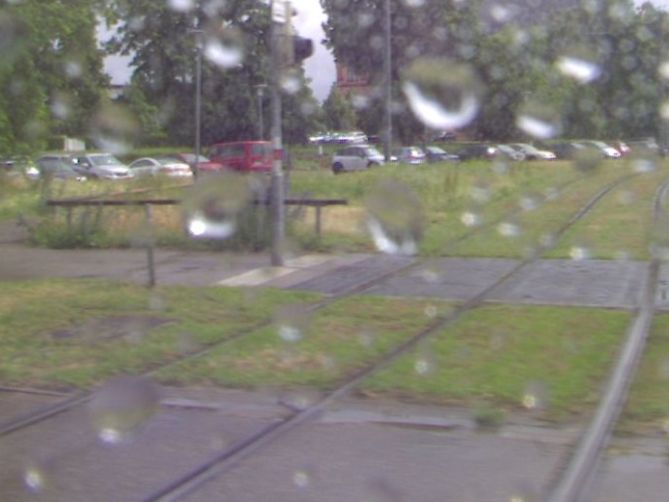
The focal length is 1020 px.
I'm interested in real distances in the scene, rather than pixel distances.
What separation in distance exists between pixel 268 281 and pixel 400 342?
374 cm

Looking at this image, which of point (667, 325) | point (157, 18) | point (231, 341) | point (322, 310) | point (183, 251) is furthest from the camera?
point (157, 18)

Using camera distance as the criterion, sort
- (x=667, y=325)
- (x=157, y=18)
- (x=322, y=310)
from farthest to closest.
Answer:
(x=157, y=18), (x=322, y=310), (x=667, y=325)

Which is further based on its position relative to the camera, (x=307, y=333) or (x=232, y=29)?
(x=232, y=29)

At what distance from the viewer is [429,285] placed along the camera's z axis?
38.4 feet

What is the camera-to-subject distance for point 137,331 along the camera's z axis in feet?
28.0

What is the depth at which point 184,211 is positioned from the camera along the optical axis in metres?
18.4

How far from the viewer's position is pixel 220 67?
70.4 metres

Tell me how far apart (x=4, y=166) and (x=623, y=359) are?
24.1 metres

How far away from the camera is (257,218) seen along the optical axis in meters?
15.8

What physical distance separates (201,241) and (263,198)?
3.88 ft

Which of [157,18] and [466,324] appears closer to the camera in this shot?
[466,324]

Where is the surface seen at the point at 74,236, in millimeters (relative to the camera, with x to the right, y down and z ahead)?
(-4143, -224, 16079)

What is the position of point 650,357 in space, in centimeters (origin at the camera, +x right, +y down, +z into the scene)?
(227, 72, 750)

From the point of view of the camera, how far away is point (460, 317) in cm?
938

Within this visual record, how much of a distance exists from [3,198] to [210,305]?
45.3ft

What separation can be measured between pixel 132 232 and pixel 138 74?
61.3 metres

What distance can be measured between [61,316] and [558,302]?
4.75 meters

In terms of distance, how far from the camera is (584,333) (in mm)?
8663

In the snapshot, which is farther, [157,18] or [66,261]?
[157,18]

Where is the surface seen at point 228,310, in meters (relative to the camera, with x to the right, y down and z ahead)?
(-1.03, 0.54, 9.83)

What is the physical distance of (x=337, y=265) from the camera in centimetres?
1378

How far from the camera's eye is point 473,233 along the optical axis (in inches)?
716
